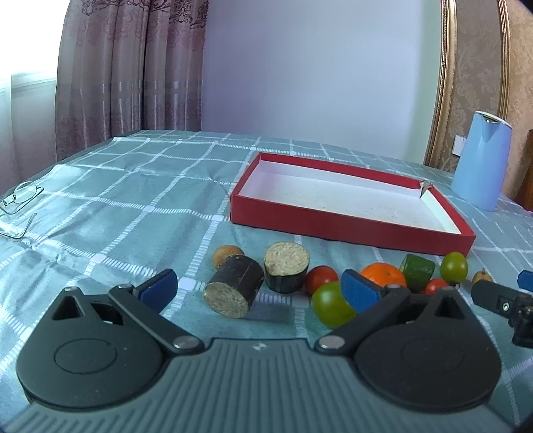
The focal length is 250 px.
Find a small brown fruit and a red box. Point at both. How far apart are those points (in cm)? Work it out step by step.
Small brown fruit: at (219, 251), depth ~ 19.9 cm
Red box: at (282, 193), depth ~ 35.2 cm
Gap in the image plane ~ 8.7 cm
Depth gap = 35.2 - 19.9 = 15.3 cm
Total distance = sqrt(gap in the image plane**2 + depth gap**2) = sqrt(8.7**2 + 15.3**2) = 17.6 cm
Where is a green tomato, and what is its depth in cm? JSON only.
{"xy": [333, 311], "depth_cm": 14.9}
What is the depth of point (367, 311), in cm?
7.4
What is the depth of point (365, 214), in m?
0.32
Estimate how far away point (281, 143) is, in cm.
64.1
